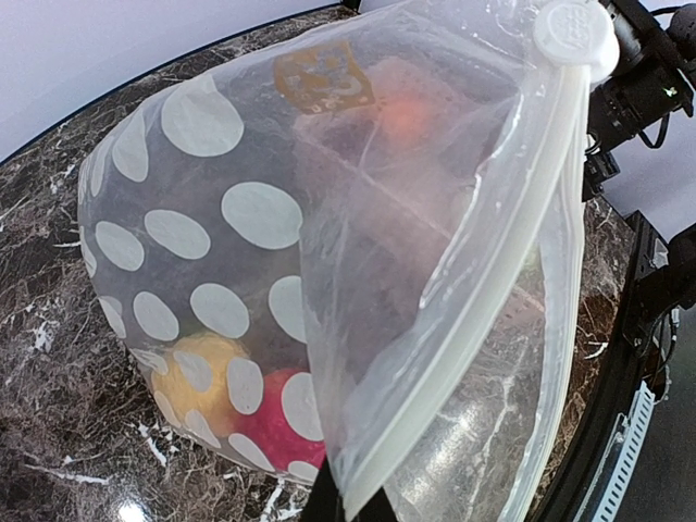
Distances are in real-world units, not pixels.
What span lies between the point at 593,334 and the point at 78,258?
59.1cm

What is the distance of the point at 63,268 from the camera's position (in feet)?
0.963

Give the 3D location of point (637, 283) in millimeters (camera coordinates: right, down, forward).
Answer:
(452, 31, 438)

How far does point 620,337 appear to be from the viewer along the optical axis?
1.309 feet

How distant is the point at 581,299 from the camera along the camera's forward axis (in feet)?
1.351

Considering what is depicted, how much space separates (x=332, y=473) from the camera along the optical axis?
0.240 ft

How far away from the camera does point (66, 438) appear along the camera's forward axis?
23.1 centimetres

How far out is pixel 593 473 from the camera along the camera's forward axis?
0.306m

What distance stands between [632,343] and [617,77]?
0.353 metres

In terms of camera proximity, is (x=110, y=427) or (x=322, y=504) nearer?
(x=322, y=504)

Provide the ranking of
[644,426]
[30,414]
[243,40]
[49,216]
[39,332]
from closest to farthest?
[30,414]
[39,332]
[49,216]
[644,426]
[243,40]

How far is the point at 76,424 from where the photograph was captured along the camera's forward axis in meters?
0.239

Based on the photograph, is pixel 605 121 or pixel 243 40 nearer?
pixel 605 121

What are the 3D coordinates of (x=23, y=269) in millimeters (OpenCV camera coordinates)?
(-316, 7, 281)

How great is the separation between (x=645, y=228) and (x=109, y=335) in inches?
32.30

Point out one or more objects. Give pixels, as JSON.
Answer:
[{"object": "zipper", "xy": [486, 295]}]

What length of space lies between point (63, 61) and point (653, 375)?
899 millimetres

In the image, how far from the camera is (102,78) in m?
0.398
